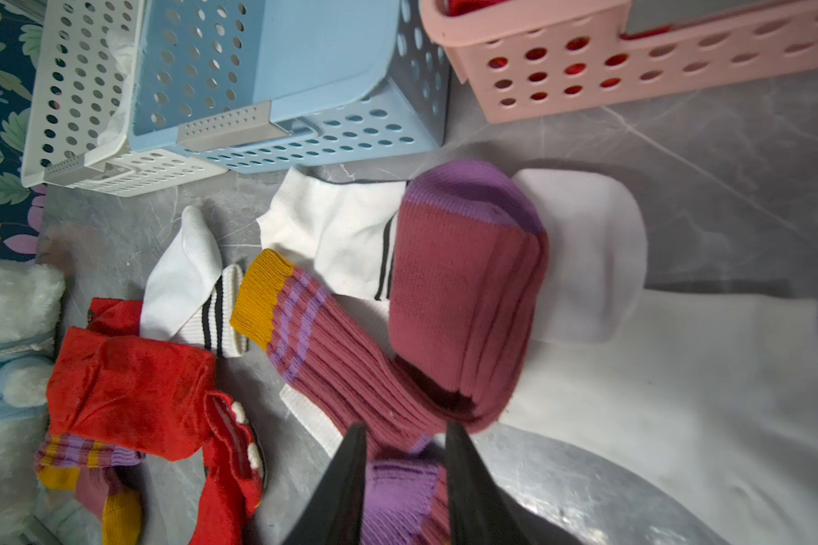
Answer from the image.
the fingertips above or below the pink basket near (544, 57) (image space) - below
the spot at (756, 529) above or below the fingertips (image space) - below
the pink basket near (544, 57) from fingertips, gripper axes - 2 inches right / 4 inches up / 3 inches forward
